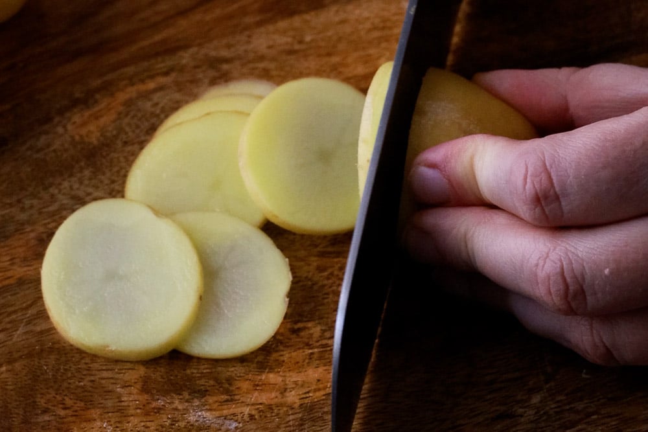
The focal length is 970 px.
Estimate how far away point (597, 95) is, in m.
0.274
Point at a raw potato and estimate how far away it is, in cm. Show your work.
Position in the image: (122, 281)
Edge pixels: (62, 224), (180, 337)
Size in pixels = √((180 - 62)² + (337 - 224)²) = 163 px
Actual size ≈ 4.4 cm
Depth = focal length · actual size / size in pixels = 970 · 4.4 / 163 = 26.2 cm
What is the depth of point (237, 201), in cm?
28.1
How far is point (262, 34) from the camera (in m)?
0.315
